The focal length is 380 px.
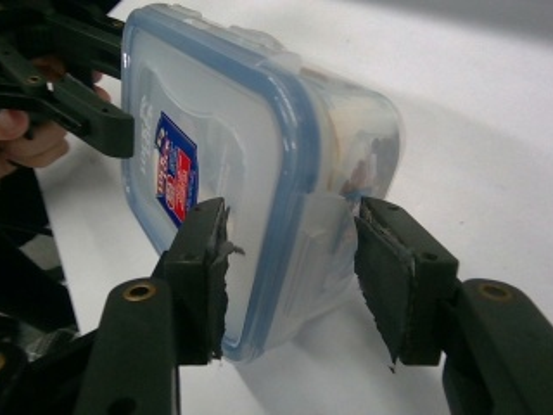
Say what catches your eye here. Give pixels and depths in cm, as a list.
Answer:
- container (225, 104): 9.9 cm

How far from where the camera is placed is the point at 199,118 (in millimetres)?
115

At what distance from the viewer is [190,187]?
0.131 meters

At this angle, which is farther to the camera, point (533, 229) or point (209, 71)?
point (533, 229)

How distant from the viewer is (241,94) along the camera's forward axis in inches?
3.69

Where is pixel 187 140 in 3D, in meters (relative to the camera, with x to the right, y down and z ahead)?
(-0.030, -0.023, 0.126)

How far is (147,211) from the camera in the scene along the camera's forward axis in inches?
6.83

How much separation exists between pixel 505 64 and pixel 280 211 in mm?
136

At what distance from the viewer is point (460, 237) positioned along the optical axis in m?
0.141

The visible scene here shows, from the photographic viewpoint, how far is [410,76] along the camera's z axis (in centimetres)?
18.5

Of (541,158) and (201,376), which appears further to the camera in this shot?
(201,376)

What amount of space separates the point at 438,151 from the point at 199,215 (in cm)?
11.5

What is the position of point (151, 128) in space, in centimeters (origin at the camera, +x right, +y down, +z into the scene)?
(-5.4, -3.4, 15.8)

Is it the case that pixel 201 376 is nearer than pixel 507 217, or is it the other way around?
pixel 507 217

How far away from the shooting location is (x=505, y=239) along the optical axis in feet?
0.439

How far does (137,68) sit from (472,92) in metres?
0.145

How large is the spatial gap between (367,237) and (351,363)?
0.069 m

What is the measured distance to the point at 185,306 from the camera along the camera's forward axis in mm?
70
